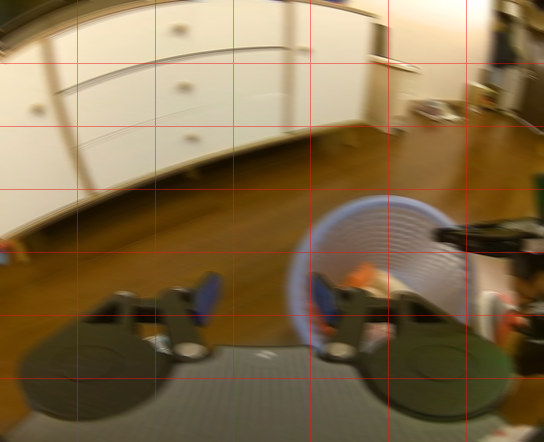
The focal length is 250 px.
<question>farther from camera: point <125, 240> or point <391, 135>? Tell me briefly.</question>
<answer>Probably point <391, 135>.</answer>
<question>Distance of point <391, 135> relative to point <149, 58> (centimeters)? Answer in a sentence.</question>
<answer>I get 109 cm.</answer>
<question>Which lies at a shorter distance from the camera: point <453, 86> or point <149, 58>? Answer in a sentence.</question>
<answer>Point <149, 58> is the nearer one.</answer>
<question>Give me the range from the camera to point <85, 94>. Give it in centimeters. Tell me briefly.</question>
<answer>35 cm or so.</answer>
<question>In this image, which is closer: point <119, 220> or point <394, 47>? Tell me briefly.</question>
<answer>Should be point <119, 220>.</answer>
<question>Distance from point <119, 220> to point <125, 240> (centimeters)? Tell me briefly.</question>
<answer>Roughly 10 cm.</answer>
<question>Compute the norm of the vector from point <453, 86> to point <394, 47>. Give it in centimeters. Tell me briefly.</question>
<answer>About 92 cm apart.</answer>
